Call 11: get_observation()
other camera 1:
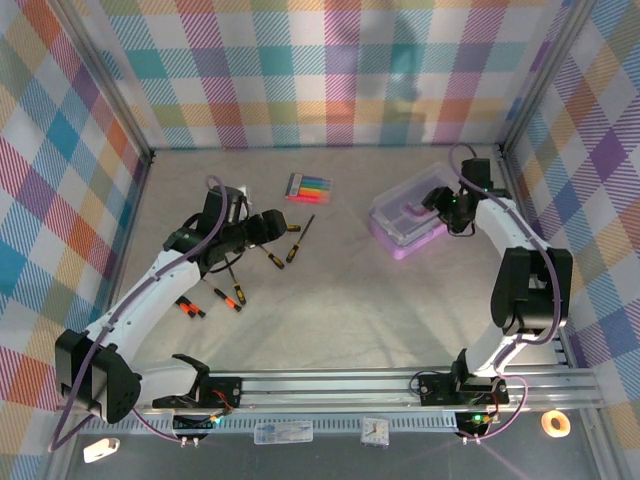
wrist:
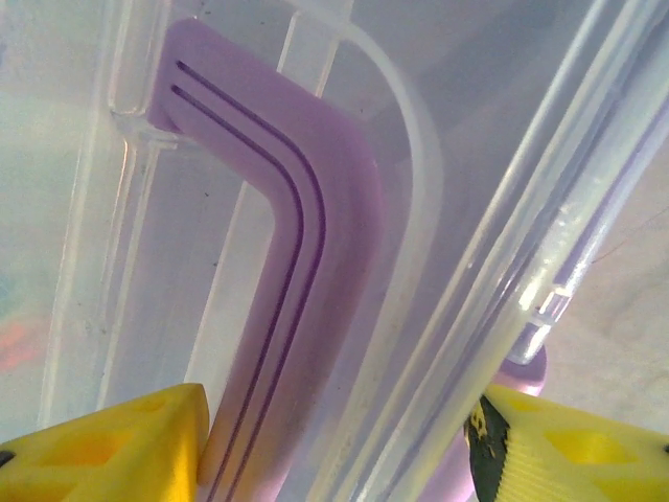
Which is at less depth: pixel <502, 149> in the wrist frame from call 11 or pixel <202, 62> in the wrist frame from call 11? Pixel <202, 62> in the wrist frame from call 11.
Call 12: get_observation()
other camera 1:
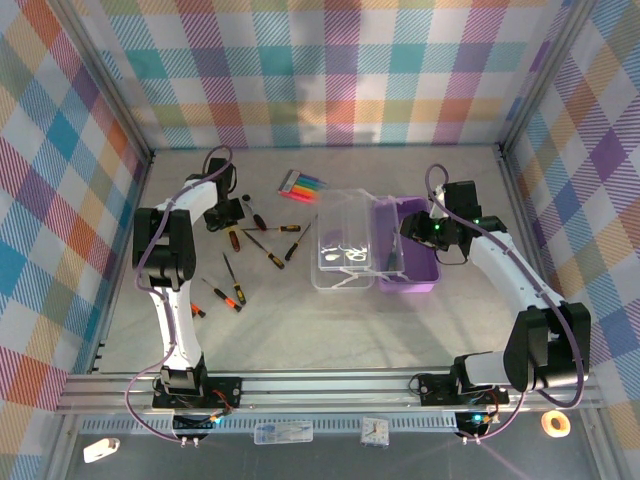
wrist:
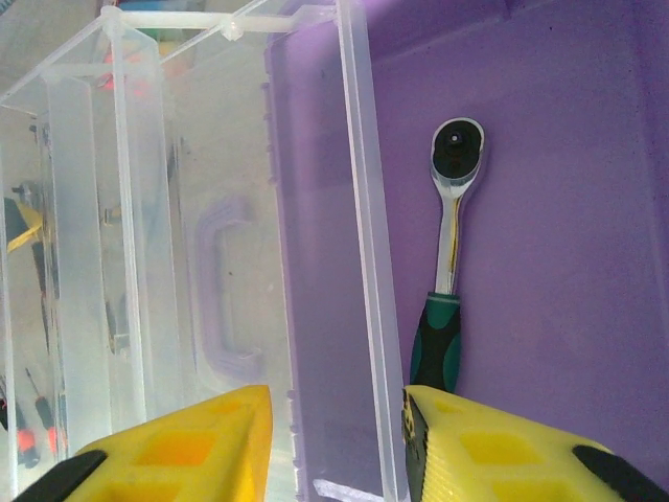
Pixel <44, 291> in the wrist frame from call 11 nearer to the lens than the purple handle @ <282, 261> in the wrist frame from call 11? No.
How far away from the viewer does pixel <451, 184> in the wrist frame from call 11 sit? ~18.0 cm.
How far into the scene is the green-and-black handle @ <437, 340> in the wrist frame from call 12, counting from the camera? ~20.5 cm.
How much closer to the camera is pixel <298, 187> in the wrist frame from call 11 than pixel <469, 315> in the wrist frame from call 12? 13.3 cm.
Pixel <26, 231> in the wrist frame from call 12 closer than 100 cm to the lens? Yes.
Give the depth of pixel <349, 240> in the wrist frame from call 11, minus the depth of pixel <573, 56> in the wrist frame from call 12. -11.1 cm.
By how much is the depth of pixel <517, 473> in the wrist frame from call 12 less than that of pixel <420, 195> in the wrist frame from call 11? 12.9 cm.
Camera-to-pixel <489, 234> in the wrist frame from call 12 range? ~20.7 cm.
